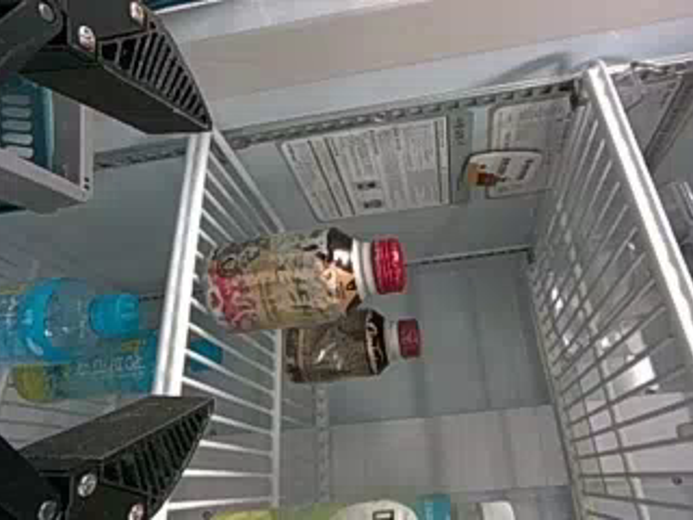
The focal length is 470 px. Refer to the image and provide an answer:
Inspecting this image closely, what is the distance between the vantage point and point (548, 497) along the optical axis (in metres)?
0.489

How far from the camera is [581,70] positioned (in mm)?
333

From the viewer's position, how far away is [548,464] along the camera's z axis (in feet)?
1.629

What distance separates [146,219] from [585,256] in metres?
0.421

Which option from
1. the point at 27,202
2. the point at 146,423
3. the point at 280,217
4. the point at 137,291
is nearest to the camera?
the point at 146,423

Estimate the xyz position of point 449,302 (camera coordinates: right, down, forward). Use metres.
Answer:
(0.135, 0.055, 0.607)

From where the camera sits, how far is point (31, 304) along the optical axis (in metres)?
0.343

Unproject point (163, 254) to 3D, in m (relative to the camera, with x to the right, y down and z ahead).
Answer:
(-0.212, -0.006, 0.563)

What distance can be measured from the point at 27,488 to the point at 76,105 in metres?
0.281

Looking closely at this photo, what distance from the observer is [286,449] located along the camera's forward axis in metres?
0.550

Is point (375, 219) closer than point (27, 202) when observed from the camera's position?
No

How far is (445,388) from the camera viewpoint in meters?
0.566

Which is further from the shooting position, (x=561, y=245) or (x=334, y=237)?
(x=561, y=245)

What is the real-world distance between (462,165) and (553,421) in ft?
1.013

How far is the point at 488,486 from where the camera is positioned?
1.650ft

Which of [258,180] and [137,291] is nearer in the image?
[258,180]

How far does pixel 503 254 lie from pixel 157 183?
40.9 centimetres

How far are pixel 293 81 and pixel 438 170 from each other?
0.162 metres

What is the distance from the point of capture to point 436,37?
1.015ft

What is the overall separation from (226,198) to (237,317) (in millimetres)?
117

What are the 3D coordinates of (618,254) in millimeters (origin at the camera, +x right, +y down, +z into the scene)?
(181, -4, 300)

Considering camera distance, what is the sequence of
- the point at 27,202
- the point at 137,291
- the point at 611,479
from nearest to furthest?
the point at 27,202 → the point at 611,479 → the point at 137,291

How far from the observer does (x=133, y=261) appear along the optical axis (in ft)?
1.877
